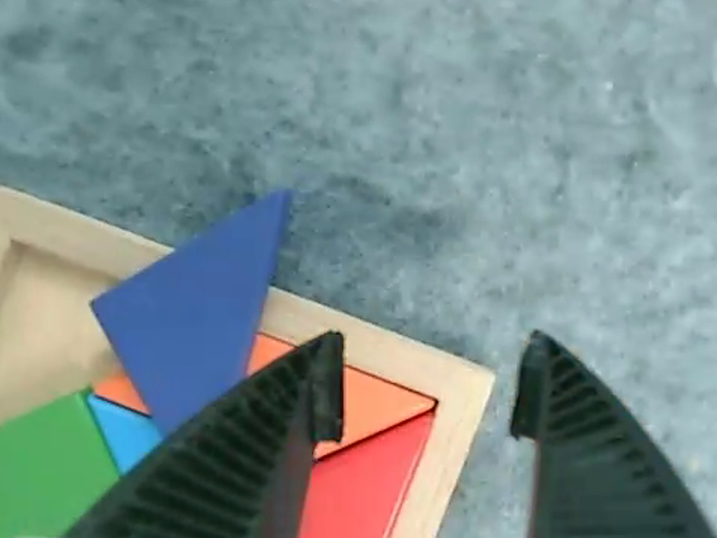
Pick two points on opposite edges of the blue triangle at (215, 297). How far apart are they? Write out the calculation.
True span: about 2.7 cm
Edges: (184, 245), (249, 352)
Apparent span = sqrt((249 - 184)^2 + (352 - 245)^2) = 125 px
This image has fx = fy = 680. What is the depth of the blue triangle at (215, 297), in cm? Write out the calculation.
Depth = focal length * true span / apparent span = 680 * 2.7 / 125 = 14.7 cm
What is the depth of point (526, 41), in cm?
16.0
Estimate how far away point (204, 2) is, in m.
0.160
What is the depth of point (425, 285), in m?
0.159
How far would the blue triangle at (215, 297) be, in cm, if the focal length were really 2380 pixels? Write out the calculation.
Depth = focal length * true span / apparent span = 2380 * 2.7 / 125 = 51.4 cm
